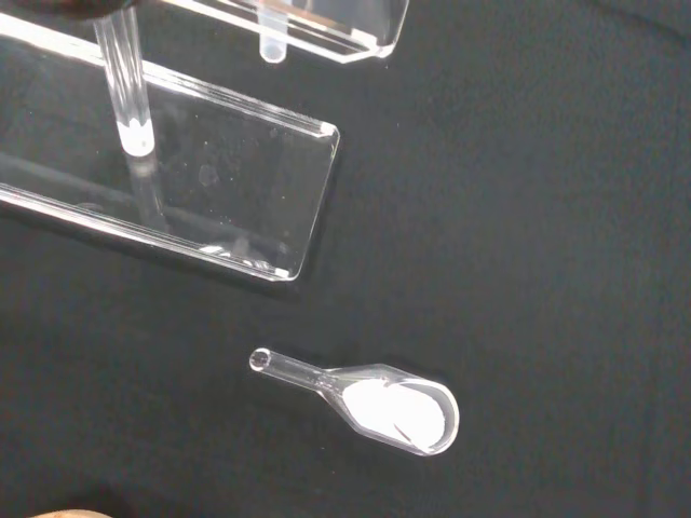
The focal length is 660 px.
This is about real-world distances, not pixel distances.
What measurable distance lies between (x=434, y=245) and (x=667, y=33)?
24.2 cm

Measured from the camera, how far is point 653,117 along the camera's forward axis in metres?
0.431

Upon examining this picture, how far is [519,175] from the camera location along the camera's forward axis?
0.395 meters

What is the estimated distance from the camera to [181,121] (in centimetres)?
35.9

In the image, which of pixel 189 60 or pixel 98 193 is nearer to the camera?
pixel 98 193

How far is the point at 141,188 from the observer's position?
13.49 inches

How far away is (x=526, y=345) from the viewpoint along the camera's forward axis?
0.361 meters

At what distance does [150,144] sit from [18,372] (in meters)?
0.128

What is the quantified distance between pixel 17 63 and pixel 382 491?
29.0cm

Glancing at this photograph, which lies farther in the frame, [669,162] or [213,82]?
[669,162]

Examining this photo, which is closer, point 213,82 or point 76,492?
point 76,492

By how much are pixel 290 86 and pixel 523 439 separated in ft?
0.764

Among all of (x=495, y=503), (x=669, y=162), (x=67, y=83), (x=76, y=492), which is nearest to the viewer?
(x=76, y=492)

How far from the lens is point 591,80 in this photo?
0.430m

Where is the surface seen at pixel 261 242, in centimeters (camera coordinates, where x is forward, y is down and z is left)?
(34.7, -0.9, 4.6)

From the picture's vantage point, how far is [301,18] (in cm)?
17.8

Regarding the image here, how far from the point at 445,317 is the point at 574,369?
7.7 cm

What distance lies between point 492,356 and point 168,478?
174 mm

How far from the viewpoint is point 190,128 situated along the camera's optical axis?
1.178 feet

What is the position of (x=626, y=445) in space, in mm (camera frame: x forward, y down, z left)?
(355, 99, -148)

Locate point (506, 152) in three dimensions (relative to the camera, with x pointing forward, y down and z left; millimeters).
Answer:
(399, -65, -95)

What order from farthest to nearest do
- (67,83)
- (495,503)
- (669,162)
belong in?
(669,162) → (67,83) → (495,503)

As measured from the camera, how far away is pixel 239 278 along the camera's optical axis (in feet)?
1.112
